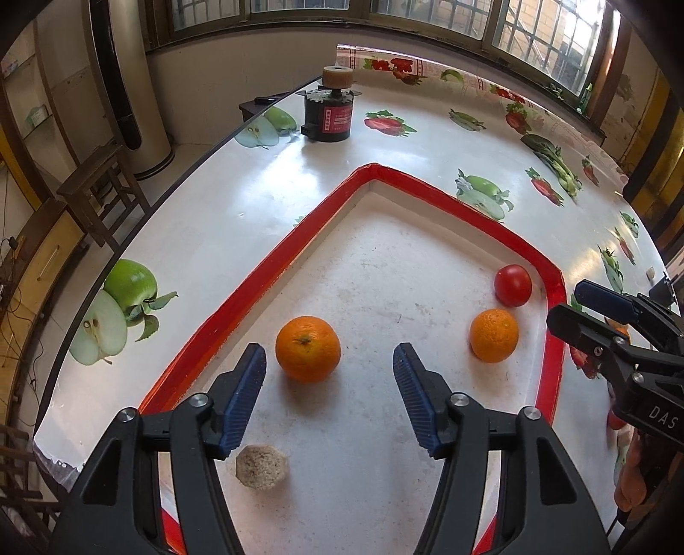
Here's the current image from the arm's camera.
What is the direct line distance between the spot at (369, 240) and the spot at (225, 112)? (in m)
1.691

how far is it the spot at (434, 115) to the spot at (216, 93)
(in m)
1.509

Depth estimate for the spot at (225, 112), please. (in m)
1.342

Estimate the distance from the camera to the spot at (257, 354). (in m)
0.107

